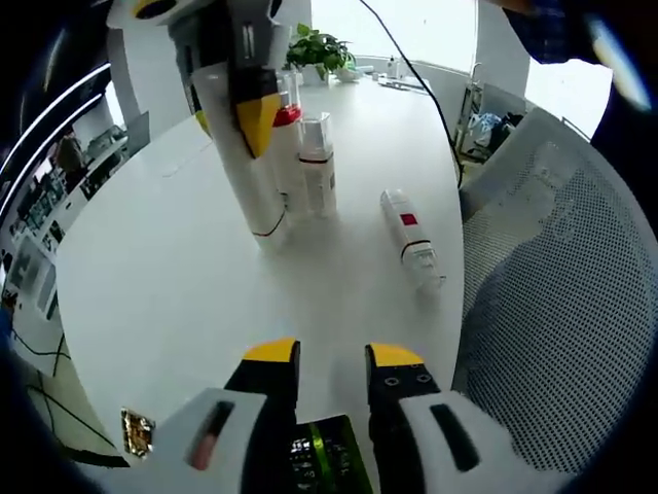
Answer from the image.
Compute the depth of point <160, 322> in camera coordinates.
17.2 cm
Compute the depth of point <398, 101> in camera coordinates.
63.9 cm
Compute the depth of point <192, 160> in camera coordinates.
40.9 cm
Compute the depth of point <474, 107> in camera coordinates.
139.9 cm
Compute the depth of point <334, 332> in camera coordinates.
17.2 cm
